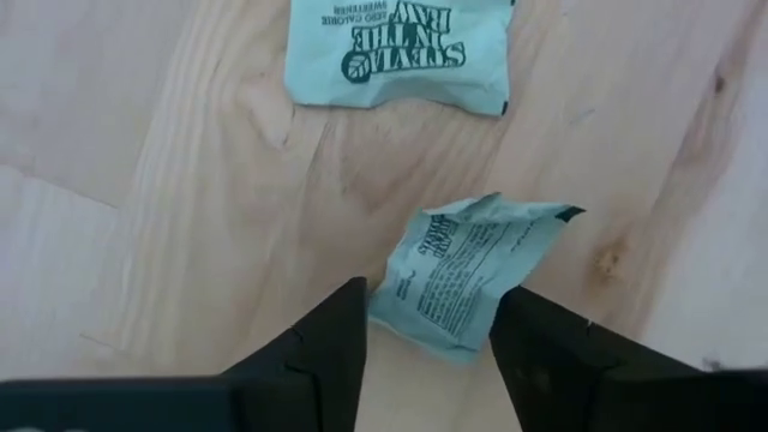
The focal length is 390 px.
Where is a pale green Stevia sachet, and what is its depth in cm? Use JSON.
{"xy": [379, 52], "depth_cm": 10.5}
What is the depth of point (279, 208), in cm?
11.1
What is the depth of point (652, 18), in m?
0.105
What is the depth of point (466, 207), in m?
0.099
